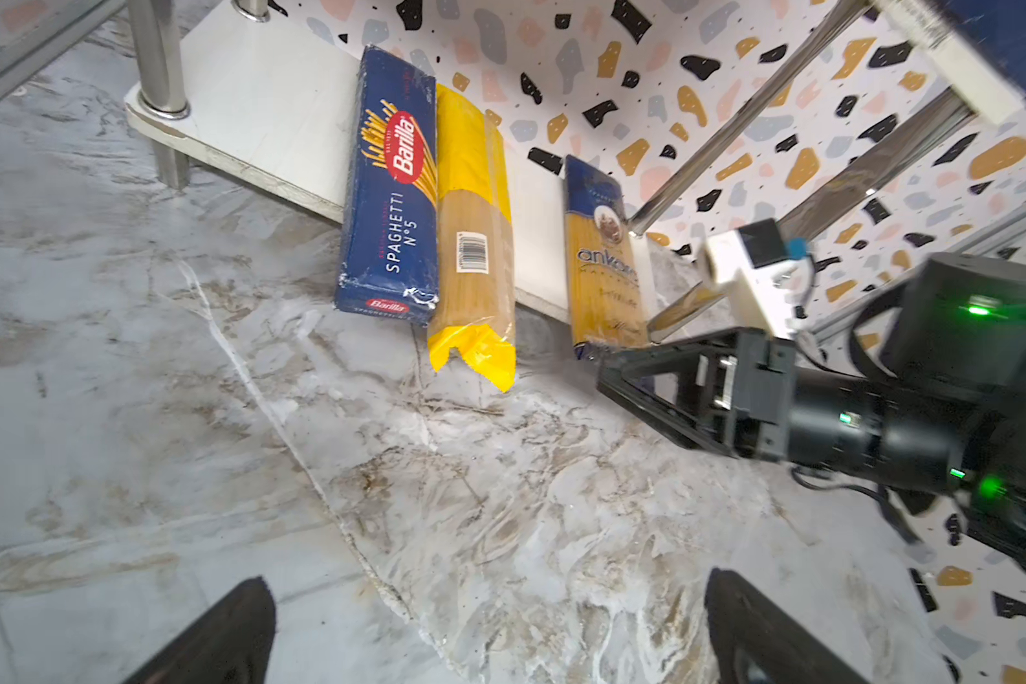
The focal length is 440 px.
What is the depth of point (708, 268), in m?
0.307
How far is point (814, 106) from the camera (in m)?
0.580
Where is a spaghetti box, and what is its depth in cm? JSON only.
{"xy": [391, 274], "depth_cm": 29.3}
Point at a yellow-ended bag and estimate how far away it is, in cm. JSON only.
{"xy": [472, 320], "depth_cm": 31.0}
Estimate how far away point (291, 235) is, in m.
0.390
